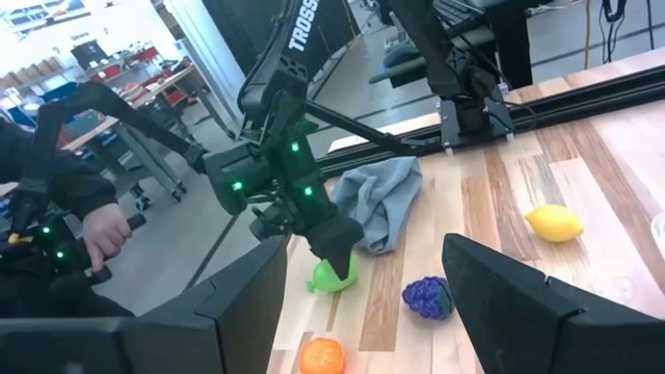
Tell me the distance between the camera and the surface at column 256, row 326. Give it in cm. I'd estimate 7.7 cm.
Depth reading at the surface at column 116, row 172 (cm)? The camera is 351.6 cm from the surface at column 116, row 172.
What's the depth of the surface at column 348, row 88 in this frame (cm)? Around 408.6 cm.
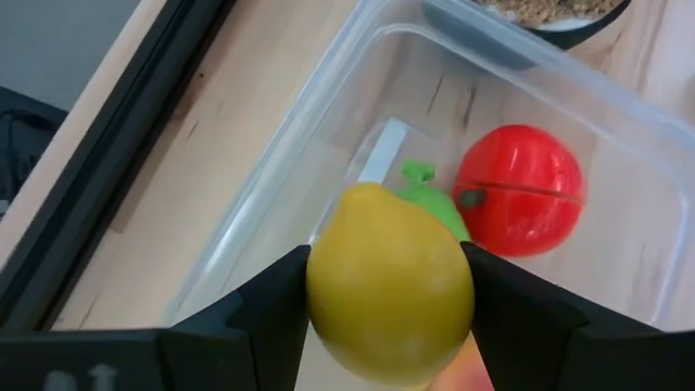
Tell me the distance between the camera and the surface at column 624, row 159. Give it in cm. I'd estimate 20.9 cm.
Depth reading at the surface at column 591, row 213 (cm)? The camera is 20.1 cm from the surface at column 591, row 213.
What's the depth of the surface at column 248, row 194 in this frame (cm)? Around 11.6 cm.
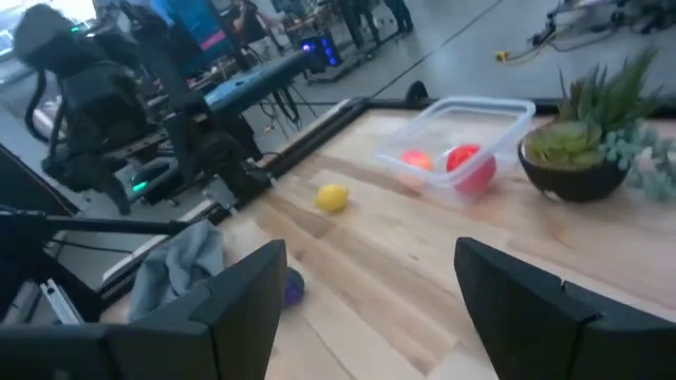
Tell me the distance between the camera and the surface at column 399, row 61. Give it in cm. I'd estimate 431.7 cm.
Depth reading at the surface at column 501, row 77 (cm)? The camera is 275.0 cm from the surface at column 501, row 77.
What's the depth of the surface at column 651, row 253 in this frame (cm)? Around 28.7 cm.
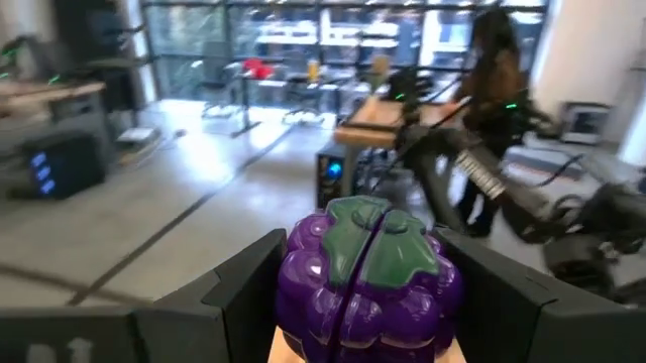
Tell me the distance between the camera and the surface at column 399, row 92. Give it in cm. I'd estimate 237.0 cm.
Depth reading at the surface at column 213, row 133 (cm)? The camera is 485.3 cm from the surface at column 213, row 133.
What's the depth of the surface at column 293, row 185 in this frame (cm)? Around 336.2 cm.
